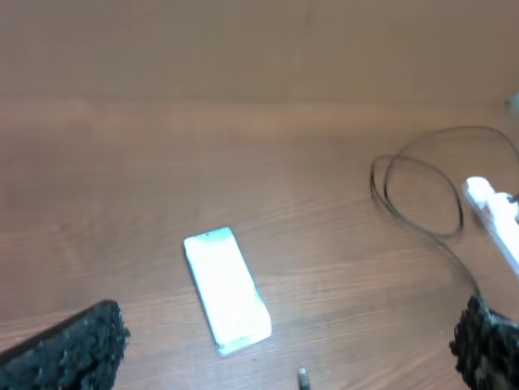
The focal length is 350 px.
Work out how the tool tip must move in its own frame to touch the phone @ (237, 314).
8.0 centimeters left / 27.9 centimeters down / 28.3 centimeters forward
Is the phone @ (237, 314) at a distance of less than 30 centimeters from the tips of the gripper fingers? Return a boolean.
false
